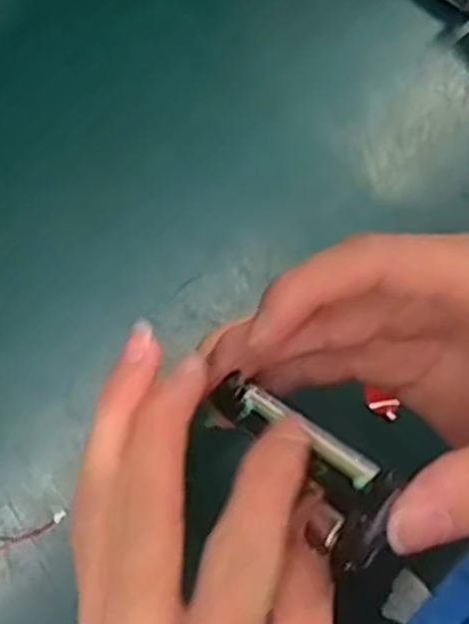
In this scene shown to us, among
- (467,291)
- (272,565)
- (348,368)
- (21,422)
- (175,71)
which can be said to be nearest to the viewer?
(272,565)

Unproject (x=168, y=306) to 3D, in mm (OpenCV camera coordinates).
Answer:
(-31, -3, 376)

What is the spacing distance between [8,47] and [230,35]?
0.113m

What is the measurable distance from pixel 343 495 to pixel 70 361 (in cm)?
16.9

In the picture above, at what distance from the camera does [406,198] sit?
403 millimetres

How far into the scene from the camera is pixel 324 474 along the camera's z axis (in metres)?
0.245

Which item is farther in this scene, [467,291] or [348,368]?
[348,368]

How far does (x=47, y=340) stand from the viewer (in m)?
0.365

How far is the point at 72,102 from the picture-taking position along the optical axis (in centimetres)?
38.0

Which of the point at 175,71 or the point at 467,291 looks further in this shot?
the point at 175,71

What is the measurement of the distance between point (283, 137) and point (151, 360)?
0.186 meters

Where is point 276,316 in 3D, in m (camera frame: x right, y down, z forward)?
(0.012, 0.001, 0.243)

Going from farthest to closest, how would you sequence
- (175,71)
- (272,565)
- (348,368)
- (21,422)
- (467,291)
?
(175,71)
(21,422)
(348,368)
(467,291)
(272,565)

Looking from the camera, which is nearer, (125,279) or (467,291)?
(467,291)

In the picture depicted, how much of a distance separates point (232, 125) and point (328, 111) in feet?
0.161

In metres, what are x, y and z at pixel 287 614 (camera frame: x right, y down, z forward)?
(0.014, 0.085, 0.240)

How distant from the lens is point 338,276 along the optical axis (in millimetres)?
243

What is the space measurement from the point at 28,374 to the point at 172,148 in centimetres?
12.8

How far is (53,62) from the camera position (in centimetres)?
38.0

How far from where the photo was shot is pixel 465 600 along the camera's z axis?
44.5cm

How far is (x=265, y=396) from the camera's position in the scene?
268 mm

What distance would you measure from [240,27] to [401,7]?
0.085 m

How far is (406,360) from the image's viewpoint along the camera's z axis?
294 mm
